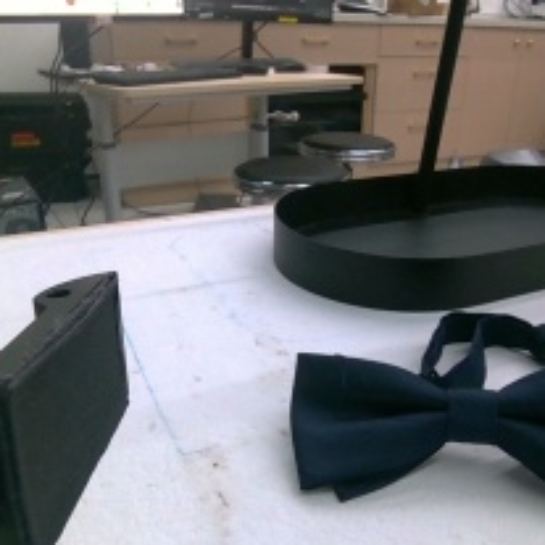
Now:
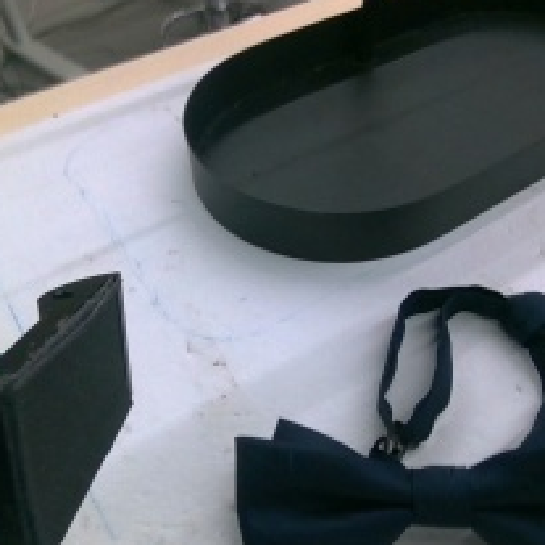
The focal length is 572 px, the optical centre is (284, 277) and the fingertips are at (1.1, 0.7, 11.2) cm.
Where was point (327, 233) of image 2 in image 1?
[380, 278]
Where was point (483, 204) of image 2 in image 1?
[515, 289]
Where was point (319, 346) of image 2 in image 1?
[369, 351]
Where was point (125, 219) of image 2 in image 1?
[214, 273]
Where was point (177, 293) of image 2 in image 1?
[251, 313]
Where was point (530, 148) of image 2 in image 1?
out of view
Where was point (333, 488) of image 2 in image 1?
[378, 393]
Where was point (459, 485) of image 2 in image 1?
[488, 397]
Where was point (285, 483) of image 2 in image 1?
[337, 390]
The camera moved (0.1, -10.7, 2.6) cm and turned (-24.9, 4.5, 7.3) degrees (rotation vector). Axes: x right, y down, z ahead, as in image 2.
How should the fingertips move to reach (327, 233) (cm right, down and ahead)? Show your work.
Match in image 1: (380, 278)
Lens distortion: small
Corrected for the turn = (380, 278) rotated by (24.9, -4.5, -7.3) degrees = (324, 4)
Parallax in y = 4 - 233 = -229 px
Pixels from centre = 4 - 277 = -273 px
Depth = (focal length × move down - pixels from centre × move ahead) / parallax = (572 × (-10.7) - (-273) × 2.6) / (-229) = (-6120.4 - (-709.8)) / (-229) = -5410.6 / (-229) = 23.6 cm
Right of the camera = (x - centre x) × depth / focal length = (327 - 284) × 23.6 / 572 = 1.8 cm
Down from the camera = (y - centre y) × depth / focal length = (233 - 277) × 23.6 / 572 = -1.8 cm
Offset = (right, down, depth) - fingertips = (1.8, -1.8, 23.6) - (1.1, 0.7, 11.2) = (0.7, -2.5, 12.4) cm
If I closed now, would that point be between the fingertips? no
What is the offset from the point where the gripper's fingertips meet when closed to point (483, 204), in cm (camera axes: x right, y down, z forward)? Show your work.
Match in image 1: (515, 289)
Lens distortion: small
Corrected for the turn = (515, 289) rotated by (24.9, -4.5, -7.3) degrees = (467, 0)
Parallax in y = 0 - 204 = -204 px
Pixels from centre = 0 - 277 = -277 px
Depth = (focal length × move down - pixels from centre × move ahead) / parallax = (572 × (-10.7) - (-277) × 2.6) / (-204) = (-6120.4 - (-720.2)) / (-204) = -5400.2 / (-204) = 26.5 cm
Right of the camera = (x - centre x) × depth / focal length = (483 - 284) × 26.5 / 572 = 9.2 cm
Down from the camera = (y - centre y) × depth / focal length = (204 - 277) × 26.5 / 572 = -3.4 cm
Offset = (right, down, depth) - fingertips = (9.2, -3.4, 26.5) - (1.1, 0.7, 11.2) = (8.1, -4.1, 15.3) cm
If I closed now, would that point be between the fingertips? no
